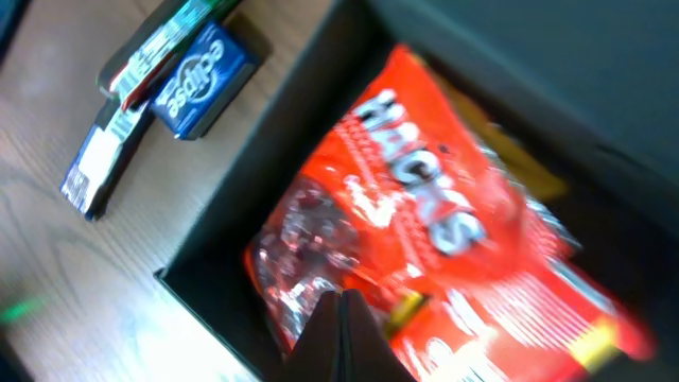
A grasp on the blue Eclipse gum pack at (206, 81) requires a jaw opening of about 4.0 cm.
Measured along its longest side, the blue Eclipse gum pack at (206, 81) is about 7.5 cm.
